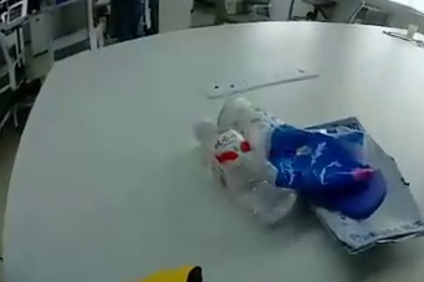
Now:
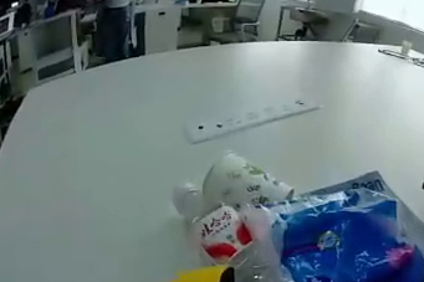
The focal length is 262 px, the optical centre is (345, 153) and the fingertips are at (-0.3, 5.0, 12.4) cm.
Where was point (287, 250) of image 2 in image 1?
[273, 151]
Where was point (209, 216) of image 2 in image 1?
[221, 135]
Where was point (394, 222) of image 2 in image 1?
[361, 149]
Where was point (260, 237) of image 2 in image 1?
[256, 145]
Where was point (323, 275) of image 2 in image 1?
[298, 171]
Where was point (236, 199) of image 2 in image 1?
[242, 127]
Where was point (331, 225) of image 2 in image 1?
[308, 141]
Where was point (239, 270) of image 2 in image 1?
[239, 176]
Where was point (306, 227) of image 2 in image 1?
[289, 136]
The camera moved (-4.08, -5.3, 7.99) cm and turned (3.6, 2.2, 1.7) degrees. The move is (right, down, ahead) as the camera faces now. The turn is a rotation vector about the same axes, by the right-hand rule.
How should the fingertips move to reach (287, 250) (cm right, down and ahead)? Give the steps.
In image 1: (273, 151)
Lens distortion: too large to triangulate
Estimated depth ≈ 17.3 cm
Right of the camera ≈ -4.1 cm
Down from the camera ≈ 6.8 cm
From the fingertips = (right, down, depth) − fingertips = (-4.1, 6.8, 17.3) − (-0.3, 5.0, 12.4) = (-3.8, 1.8, 4.9) cm
Between the fingers? no
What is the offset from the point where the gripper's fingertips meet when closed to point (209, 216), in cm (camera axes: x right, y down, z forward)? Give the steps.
In image 1: (221, 135)
Lens distortion: too large to triangulate
Estimated depth ≈ 19.8 cm
Right of the camera ≈ -11.6 cm
Down from the camera ≈ 5.4 cm
From the fingertips = (right, down, depth) − fingertips = (-11.6, 5.4, 19.8) − (-0.3, 5.0, 12.4) = (-11.3, 0.4, 7.4) cm
Between the fingers? no
